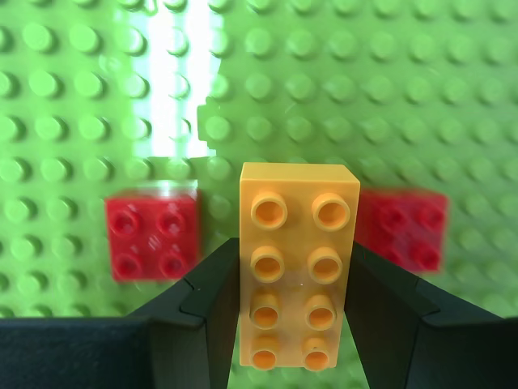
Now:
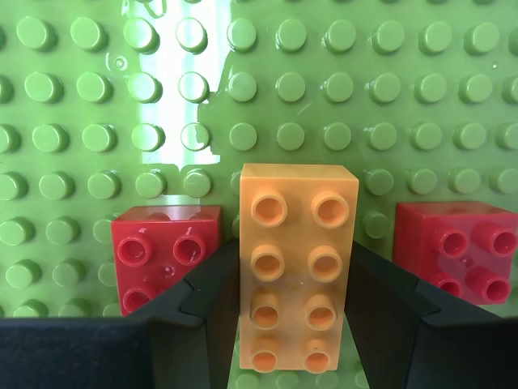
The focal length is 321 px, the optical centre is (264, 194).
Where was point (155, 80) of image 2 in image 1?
[144, 80]
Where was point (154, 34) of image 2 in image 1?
[143, 40]
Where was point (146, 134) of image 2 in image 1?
[135, 125]
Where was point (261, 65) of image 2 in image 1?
[235, 68]
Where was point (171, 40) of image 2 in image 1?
[159, 45]
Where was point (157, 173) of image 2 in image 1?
[145, 160]
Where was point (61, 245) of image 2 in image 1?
[59, 221]
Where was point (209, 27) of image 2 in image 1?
[191, 35]
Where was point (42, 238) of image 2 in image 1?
[43, 215]
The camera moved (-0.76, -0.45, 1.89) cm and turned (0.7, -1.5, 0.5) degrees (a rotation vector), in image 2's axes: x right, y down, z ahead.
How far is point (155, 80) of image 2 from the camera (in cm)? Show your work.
Match in image 1: (144, 80)
Lens distortion: small
With the camera's turn undone = (144, 80) rotated by (-0.7, 1.5, -0.5) degrees = (153, 86)
Shift in y = 86 - 80 = 6 px, too small to triangulate
Depth ≈ 10.4 cm
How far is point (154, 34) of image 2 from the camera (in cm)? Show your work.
Match in image 1: (143, 40)
Lens distortion: small
With the camera's turn undone = (143, 40) rotated by (-0.7, 1.5, -0.5) degrees = (152, 47)
Shift in y = 47 - 34 = 13 px
Pixels from centre = 47 - 194 = -147 px
Depth = (focal length * move down - pixels from centre * move ahead) / shift = (321 * (-0.45) - (-147) * 1.89) / 13 = (-144.45 - (-277.83)) / 13 = 133.38 / 13 = 10.3 cm
